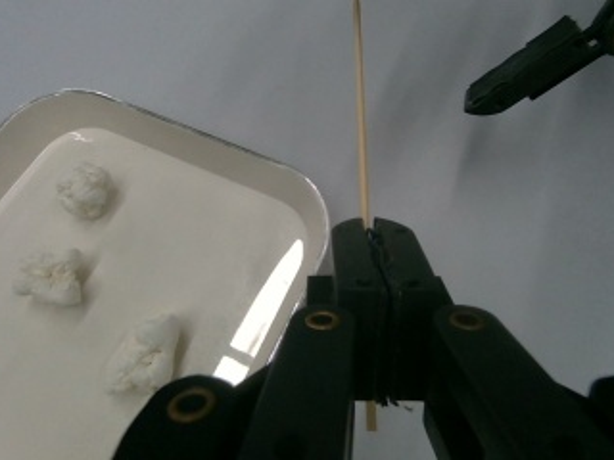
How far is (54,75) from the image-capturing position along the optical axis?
217mm

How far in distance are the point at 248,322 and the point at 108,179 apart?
0.284ft

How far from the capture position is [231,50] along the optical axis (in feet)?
0.713

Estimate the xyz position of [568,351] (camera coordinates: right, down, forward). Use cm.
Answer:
(9.7, 4.5, 14.9)

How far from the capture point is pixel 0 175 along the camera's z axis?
185mm

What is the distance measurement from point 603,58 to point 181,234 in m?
0.219

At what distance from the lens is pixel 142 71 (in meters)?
0.215

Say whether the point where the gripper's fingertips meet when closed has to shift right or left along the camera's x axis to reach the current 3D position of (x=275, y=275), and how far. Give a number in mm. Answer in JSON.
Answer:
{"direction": "left", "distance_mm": 27}

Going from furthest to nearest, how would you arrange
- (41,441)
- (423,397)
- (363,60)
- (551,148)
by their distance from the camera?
(363,60) > (551,148) > (41,441) > (423,397)

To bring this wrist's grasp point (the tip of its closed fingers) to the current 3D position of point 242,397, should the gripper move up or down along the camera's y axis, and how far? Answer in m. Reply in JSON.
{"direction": "down", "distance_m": 0.017}

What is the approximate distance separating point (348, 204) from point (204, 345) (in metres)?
0.081

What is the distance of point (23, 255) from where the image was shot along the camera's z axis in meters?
0.176

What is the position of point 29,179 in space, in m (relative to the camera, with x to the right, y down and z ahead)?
(-0.124, -0.023, 0.190)

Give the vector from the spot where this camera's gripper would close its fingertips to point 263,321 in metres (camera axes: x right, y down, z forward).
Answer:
(-0.031, 0.027, 0.046)

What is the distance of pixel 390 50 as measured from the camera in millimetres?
211

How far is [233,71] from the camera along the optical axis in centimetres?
21.1

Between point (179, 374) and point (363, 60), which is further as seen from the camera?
point (363, 60)

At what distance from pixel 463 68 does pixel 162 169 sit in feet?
0.501

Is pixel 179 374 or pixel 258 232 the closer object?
pixel 179 374

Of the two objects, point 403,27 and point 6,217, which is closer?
point 6,217

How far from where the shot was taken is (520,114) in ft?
0.625

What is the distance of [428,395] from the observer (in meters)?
0.076

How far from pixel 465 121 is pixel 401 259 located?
0.129 m

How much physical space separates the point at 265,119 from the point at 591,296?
158 millimetres

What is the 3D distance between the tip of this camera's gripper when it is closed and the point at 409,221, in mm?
68

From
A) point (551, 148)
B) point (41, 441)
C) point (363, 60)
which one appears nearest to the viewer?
point (41, 441)

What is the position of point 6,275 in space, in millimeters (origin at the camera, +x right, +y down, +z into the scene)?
(-122, 18, 173)
